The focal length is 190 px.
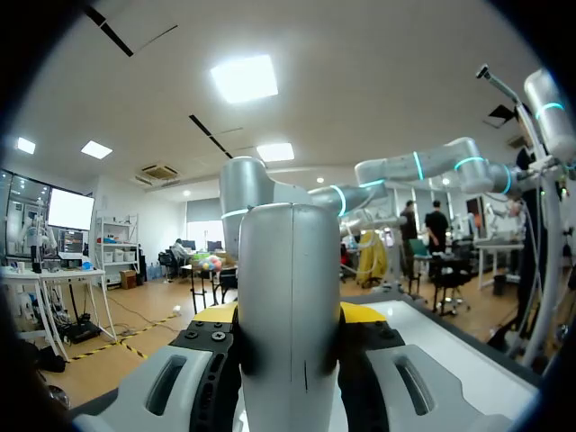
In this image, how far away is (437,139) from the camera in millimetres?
2505

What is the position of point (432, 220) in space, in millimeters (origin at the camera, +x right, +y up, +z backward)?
(2824, 55, -3100)

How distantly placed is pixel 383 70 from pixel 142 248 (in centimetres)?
590.2

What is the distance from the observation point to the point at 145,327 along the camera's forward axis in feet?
4.946

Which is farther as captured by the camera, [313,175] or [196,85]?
[313,175]

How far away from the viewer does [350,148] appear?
3.196m

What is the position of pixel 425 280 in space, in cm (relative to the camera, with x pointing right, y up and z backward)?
(273.7, -118.9, -311.2)

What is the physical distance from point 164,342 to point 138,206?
13.095 feet

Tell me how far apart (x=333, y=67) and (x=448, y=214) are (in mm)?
4779

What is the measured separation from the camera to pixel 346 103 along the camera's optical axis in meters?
1.985

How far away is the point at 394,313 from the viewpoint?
48.9cm

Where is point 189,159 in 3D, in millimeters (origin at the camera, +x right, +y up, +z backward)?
(-1974, 1209, -3134)

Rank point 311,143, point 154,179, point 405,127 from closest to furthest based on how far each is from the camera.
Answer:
point 405,127
point 311,143
point 154,179

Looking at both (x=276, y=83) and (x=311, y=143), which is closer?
(x=276, y=83)

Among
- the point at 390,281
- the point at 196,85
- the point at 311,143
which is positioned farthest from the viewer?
the point at 311,143

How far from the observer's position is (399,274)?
2.009 m

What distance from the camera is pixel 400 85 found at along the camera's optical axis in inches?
60.08

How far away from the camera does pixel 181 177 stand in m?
3.936

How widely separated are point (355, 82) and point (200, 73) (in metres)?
1.639

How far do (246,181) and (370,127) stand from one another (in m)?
2.860

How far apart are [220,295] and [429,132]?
464.8 cm

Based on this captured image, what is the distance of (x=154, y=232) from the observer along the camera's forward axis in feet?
13.867

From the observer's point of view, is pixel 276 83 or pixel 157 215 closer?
pixel 276 83
